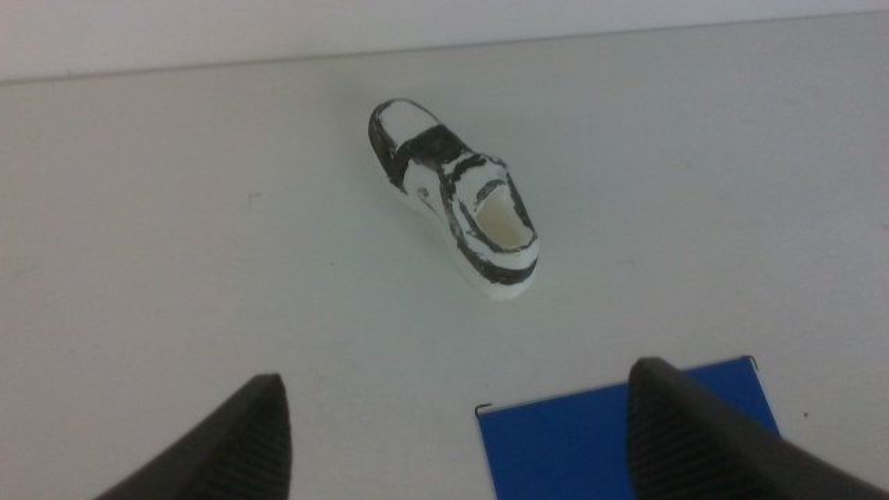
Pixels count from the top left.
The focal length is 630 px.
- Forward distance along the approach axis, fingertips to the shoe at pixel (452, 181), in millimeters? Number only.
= 281
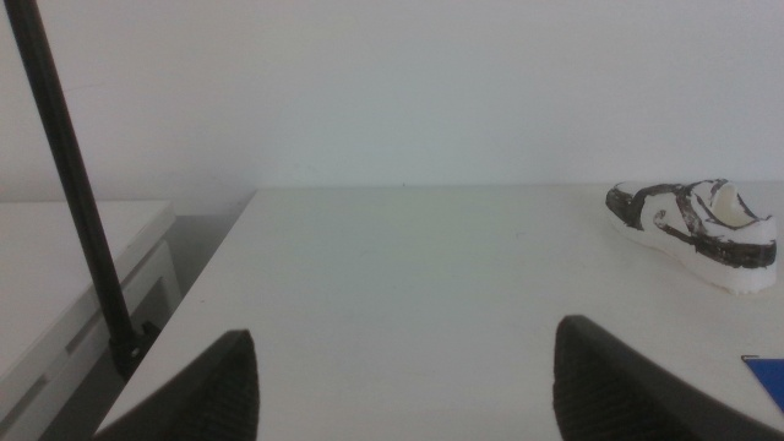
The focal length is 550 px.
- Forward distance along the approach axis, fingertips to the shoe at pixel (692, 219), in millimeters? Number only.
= 311
